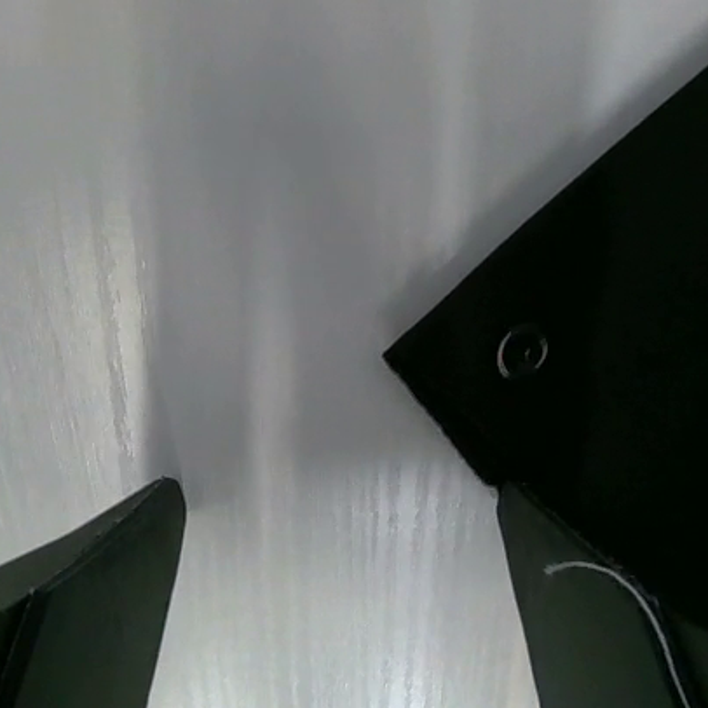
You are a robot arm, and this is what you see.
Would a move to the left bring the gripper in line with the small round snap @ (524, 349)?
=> No.
